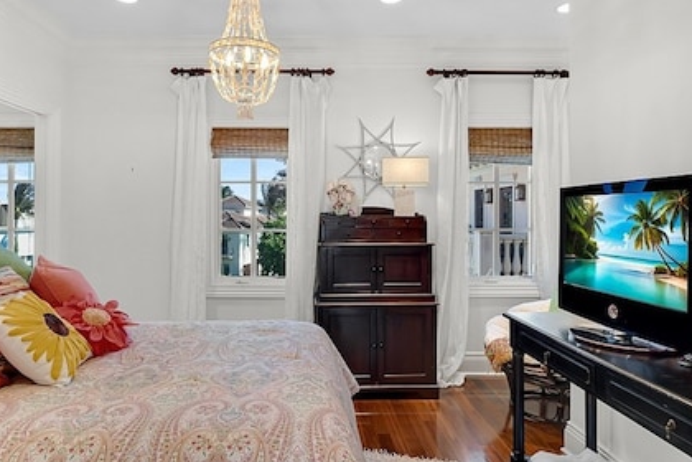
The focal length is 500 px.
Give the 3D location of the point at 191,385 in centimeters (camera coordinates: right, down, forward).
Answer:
(-52, 52, 166)

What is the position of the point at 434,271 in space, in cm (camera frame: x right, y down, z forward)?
(72, 33, 420)

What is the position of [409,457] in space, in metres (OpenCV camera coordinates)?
(0.34, 1.24, 2.81)

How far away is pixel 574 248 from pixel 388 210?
5.91ft

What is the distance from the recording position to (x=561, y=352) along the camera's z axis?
219 cm

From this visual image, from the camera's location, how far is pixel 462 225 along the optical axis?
4.19 metres

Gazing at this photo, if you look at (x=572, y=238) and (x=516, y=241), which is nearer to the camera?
(x=572, y=238)

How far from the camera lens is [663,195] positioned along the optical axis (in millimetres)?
1875

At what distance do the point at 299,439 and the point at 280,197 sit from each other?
126 inches

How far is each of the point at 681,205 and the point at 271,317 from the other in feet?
10.3

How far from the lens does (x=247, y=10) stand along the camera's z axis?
2200mm

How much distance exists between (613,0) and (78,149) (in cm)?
394

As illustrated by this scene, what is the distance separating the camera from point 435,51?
13.8ft

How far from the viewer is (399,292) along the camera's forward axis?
380 centimetres

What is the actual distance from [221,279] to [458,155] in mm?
2278

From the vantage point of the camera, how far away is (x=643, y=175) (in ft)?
7.70

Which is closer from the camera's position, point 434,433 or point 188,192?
point 434,433

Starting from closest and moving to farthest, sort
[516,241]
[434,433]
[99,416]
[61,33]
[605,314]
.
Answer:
[99,416] → [605,314] → [434,433] → [61,33] → [516,241]

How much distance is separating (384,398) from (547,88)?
112 inches

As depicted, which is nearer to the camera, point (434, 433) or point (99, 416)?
point (99, 416)

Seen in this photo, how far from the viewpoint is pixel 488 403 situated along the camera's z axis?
374cm

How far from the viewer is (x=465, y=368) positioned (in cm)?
435

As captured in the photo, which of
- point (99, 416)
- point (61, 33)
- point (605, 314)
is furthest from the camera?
point (61, 33)
